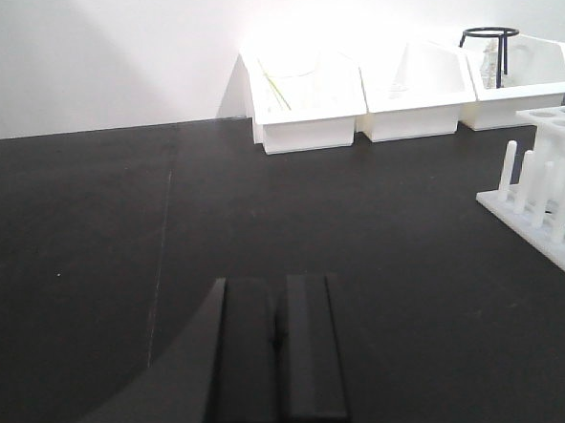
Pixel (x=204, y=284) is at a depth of 42 cm.
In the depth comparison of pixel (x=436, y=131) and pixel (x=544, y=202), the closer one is pixel (x=544, y=202).
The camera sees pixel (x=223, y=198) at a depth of 56 cm.
